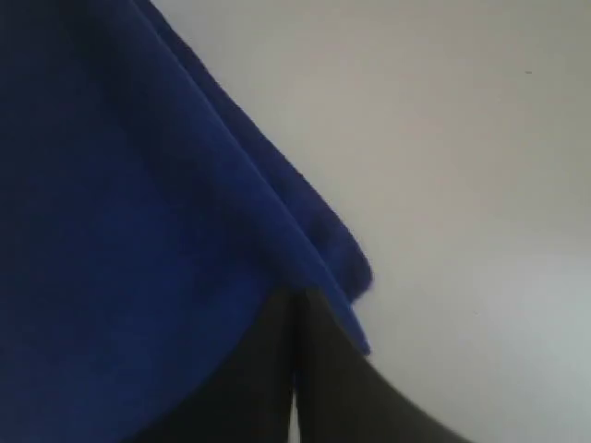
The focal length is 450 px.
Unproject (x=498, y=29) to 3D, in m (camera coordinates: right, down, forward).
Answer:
(0.117, -0.100, 0.265)

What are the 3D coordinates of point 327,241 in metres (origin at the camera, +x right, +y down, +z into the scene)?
(0.015, 0.018, 0.205)

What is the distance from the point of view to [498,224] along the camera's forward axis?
245 millimetres

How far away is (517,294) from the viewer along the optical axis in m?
0.240

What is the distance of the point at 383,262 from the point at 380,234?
14 millimetres

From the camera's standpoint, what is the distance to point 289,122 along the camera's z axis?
8.96 inches

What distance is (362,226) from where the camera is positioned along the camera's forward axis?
228 millimetres

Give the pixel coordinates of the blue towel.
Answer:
[120, 185]

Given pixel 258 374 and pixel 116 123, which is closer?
pixel 258 374

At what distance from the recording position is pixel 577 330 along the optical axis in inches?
9.59

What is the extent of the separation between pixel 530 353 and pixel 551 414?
3.2cm

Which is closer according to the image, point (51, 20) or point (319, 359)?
point (319, 359)

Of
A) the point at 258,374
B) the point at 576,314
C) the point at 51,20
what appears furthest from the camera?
the point at 576,314

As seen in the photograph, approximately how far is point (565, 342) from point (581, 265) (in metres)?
0.043

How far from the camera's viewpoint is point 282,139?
0.225 m

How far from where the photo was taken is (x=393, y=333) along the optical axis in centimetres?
22.3

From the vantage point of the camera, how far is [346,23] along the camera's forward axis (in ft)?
0.796

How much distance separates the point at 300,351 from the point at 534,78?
0.242m
